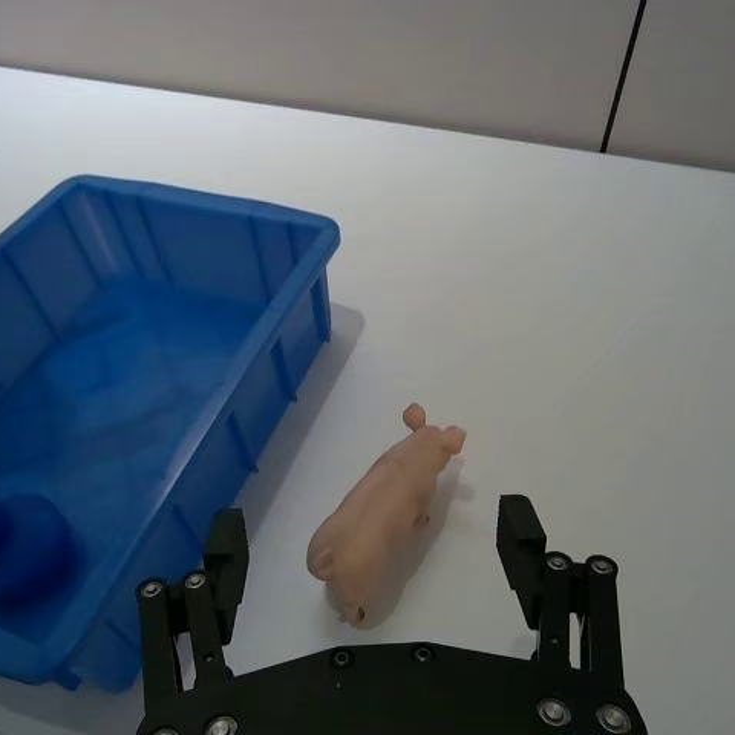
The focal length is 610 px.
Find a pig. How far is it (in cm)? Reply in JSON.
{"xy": [354, 544], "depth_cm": 22.8}
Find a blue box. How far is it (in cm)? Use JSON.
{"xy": [106, 371], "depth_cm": 35.2}
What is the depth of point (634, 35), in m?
0.42
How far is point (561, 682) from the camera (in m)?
0.10
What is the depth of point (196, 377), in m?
0.35
